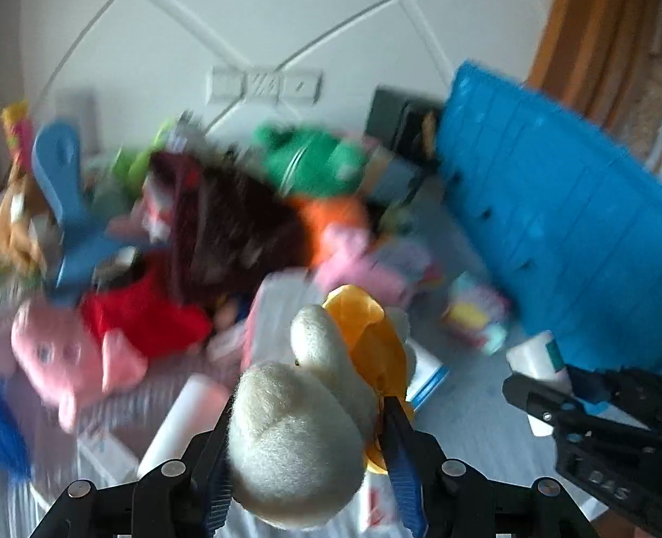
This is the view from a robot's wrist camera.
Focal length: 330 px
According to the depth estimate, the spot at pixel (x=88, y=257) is 271 mm from the camera.
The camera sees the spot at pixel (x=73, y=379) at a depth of 210 mm.
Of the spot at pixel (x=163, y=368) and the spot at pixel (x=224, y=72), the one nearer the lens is the spot at pixel (x=163, y=368).
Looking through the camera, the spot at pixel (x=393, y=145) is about 689 mm away.
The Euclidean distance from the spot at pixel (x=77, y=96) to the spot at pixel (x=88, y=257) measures 597 mm.
